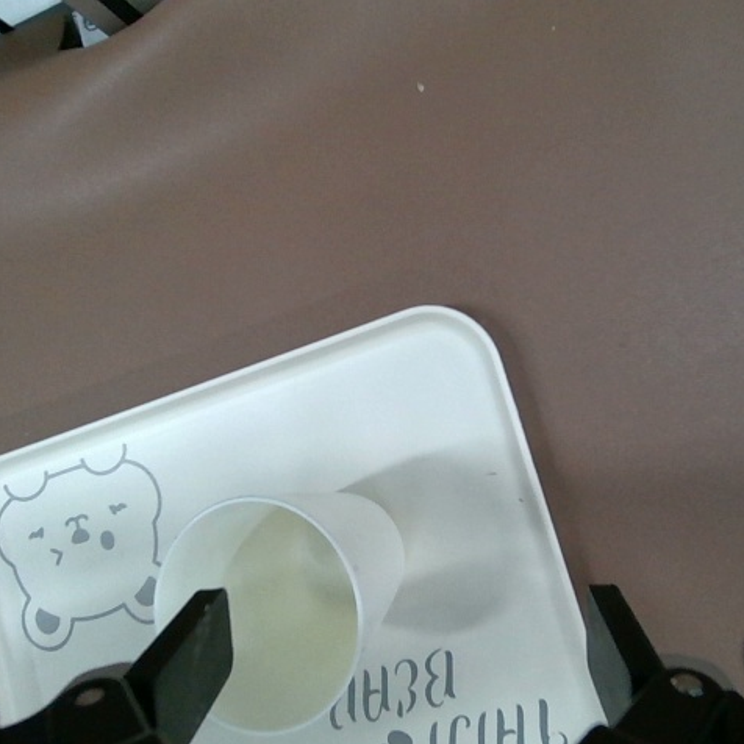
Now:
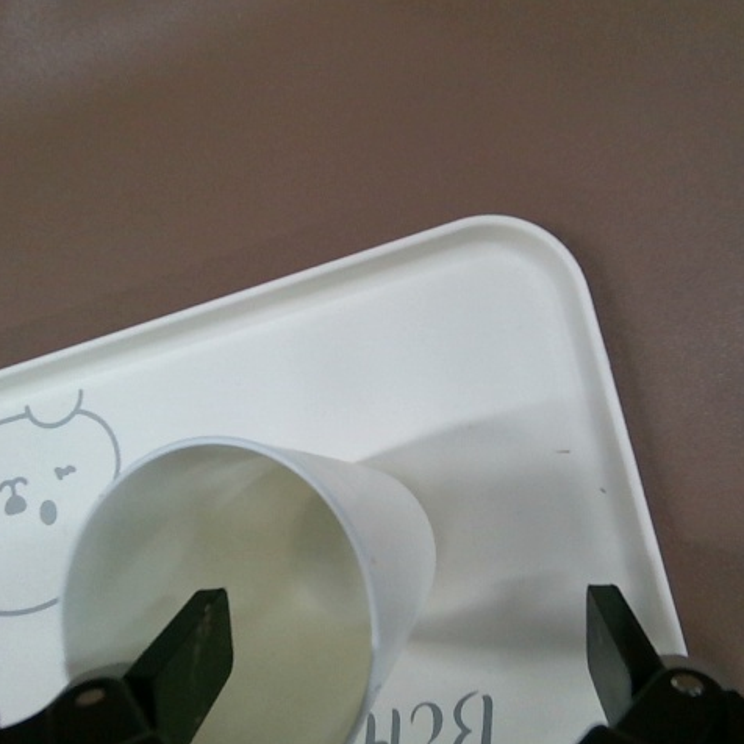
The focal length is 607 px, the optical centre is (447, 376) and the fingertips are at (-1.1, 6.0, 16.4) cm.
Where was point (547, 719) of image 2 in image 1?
[492, 664]
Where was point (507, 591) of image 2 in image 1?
[457, 576]
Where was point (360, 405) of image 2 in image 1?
[340, 446]
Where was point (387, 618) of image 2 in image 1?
[367, 602]
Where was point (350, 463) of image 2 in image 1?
[336, 492]
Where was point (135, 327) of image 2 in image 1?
[162, 398]
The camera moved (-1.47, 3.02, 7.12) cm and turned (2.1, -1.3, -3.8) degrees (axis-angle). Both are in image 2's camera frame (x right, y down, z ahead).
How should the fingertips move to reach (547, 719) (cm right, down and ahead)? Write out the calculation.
Same point in image 1: (492, 664)
Lens distortion: small
Corrected for the turn = (492, 664) rotated by (-2.1, 1.3, 3.8) degrees = (486, 695)
Shift in x = 486 - 547 = -61 px
Pixels from centre = 486 - 447 = 39 px
Depth = (focal length * move right - pixels from centre * move ahead) / shift = (607 * (-1.47) - 39 * 7.12) / (-61) = (-892.29 - 277.68) / (-61) = -1169.97 / (-61) = 19.2 cm
Right of the camera ~ 3.2 cm
Down from the camera ~ 11.0 cm
Offset = (right, down, depth) - fingertips = (3.2, 11.0, 19.2) - (-1.1, 6.0, 16.4) = (4.3, 5.0, 2.8) cm
Would closing now pinch that exact spot? no
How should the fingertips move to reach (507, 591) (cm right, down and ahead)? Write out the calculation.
Same point in image 1: (457, 576)
Lens distortion: small
Corrected for the turn = (457, 576) rotated by (-2.1, 1.3, 3.8) degrees = (457, 602)
Shift in x = 457 - 507 = -50 px
Pixels from centre = 457 - 447 = 10 px
Depth = (focal length * move right - pixels from centre * move ahead) / shift = (607 * (-1.47) - 10 * 7.12) / (-50) = (-892.29 - 71.2) / (-50) = -963.49 / (-50) = 19.3 cm
Right of the camera = (x - centre x) * depth / focal length = (507 - 447) * 19.3 / 607 = 1.9 cm
Down from the camera = (y - centre y) * depth / focal length = (591 - 376) * 19.3 / 607 = 6.8 cm
Offset = (right, down, depth) - fingertips = (1.9, 6.8, 19.3) - (-1.1, 6.0, 16.4) = (3.0, 0.8, 2.9) cm
Would closing now pinch that exact spot? no
